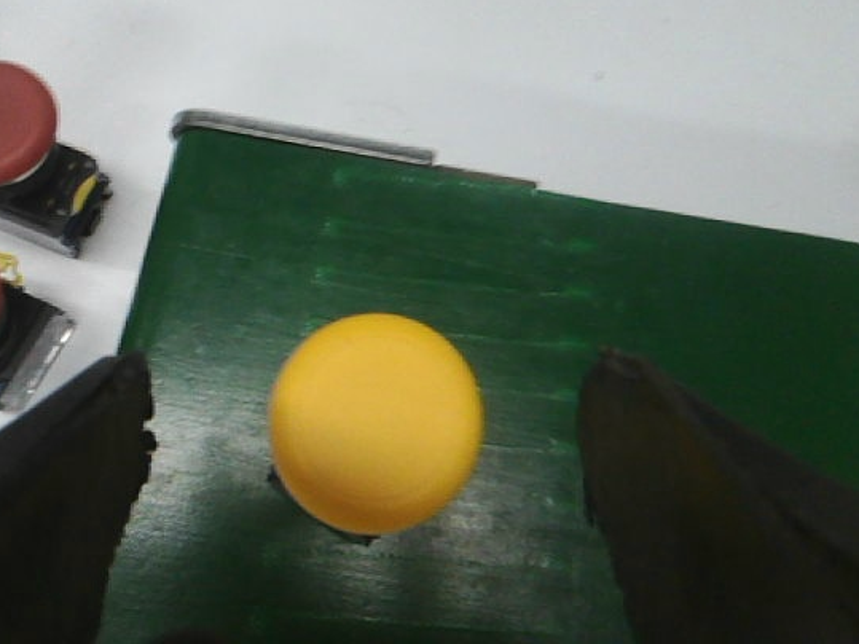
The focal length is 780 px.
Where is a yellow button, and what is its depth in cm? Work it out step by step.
Pixel: (376, 421)
Endpoints: (376, 314), (376, 534)
Span in the image = 534 - 314 = 220 px
Physical span ≈ 3.9 cm
Depth = focal length · physical span / span in the image = 780 · 3.9 / 220 = 13.8 cm
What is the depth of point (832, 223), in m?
0.320
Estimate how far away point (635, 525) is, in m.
0.102
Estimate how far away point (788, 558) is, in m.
0.072
